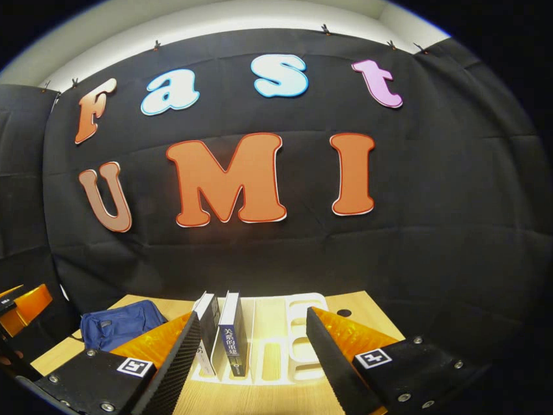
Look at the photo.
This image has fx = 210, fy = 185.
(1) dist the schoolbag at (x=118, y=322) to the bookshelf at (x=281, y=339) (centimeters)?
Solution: 53.0
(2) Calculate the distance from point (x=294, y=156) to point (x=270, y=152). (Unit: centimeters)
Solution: 7.4
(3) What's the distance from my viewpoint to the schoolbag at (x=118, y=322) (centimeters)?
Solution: 42.6
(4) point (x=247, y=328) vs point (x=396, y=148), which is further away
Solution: point (x=396, y=148)
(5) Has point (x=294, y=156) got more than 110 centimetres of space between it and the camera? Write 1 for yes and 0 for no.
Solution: 0
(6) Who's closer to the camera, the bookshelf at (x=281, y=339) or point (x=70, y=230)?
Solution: bookshelf at (x=281, y=339)
